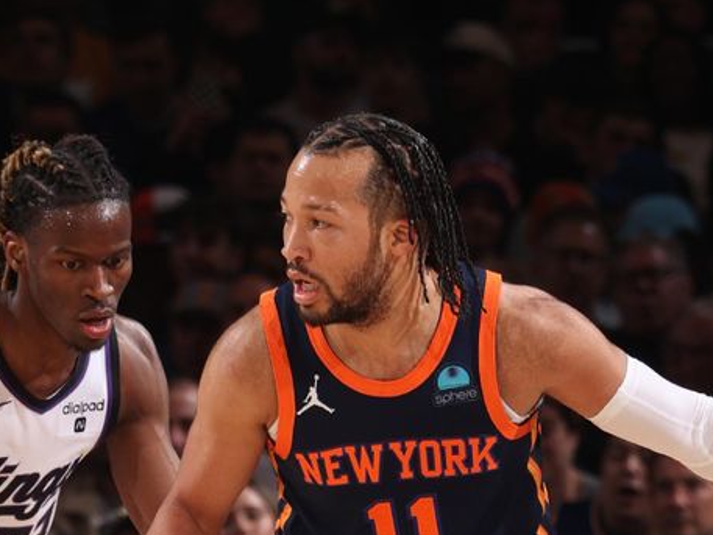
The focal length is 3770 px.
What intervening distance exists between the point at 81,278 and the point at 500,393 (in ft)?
3.47

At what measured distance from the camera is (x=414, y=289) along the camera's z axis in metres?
6.84

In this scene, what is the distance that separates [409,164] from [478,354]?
395 millimetres

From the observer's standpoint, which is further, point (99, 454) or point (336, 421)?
point (99, 454)

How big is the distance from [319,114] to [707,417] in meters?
9.41

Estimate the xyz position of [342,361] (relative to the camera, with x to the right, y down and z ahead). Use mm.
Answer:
(-25, 167, 6729)

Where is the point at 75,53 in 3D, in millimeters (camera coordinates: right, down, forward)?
(-1307, -994, 17579)

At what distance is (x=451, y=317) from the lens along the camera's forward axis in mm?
6772

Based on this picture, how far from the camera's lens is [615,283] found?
13.6 m

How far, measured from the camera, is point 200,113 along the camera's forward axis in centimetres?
1618

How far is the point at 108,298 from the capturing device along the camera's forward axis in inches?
289

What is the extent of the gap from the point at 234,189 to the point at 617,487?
14.1 feet

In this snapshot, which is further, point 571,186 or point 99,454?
point 571,186

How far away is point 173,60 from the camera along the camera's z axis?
16843 mm

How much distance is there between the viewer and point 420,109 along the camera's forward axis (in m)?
16.3

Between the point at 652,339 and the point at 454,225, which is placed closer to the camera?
the point at 454,225

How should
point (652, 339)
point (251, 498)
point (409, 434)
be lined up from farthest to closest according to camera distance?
point (652, 339)
point (251, 498)
point (409, 434)

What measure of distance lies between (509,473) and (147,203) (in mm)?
8528

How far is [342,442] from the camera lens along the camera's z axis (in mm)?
6602

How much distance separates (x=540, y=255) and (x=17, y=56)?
145 inches

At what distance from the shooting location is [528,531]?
6.75 metres

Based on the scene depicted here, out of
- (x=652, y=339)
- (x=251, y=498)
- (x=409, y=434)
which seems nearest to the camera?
(x=409, y=434)

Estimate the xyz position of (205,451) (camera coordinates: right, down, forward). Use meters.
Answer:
(-0.27, 0.33, 6.72)
